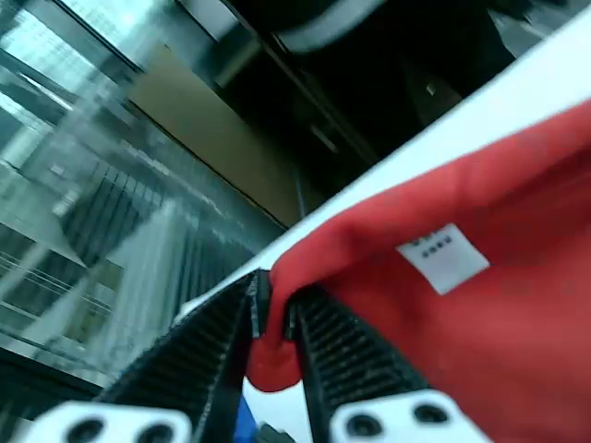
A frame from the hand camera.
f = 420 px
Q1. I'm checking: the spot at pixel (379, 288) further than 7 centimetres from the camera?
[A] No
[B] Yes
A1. B

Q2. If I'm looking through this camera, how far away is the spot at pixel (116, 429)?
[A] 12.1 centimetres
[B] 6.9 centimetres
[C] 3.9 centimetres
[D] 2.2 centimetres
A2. B

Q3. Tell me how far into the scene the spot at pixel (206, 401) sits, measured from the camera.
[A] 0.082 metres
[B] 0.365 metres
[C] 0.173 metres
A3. A

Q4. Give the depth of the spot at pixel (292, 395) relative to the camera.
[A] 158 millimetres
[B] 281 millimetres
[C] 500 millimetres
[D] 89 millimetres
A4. C

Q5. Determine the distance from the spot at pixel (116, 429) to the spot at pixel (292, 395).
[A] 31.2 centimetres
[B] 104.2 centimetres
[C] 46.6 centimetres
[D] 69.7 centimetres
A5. C

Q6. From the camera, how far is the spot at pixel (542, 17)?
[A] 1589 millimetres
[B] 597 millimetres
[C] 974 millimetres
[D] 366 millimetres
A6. A

